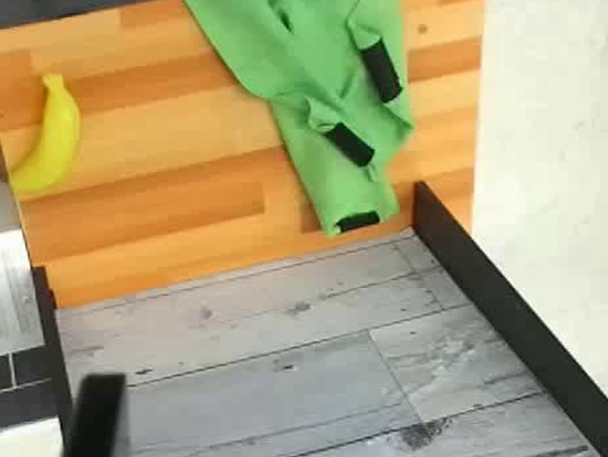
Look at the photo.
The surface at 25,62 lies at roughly 696mm from the camera.
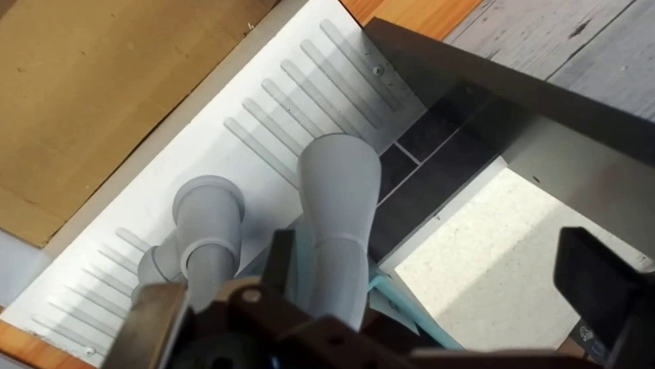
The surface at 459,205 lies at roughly 272mm from the camera.
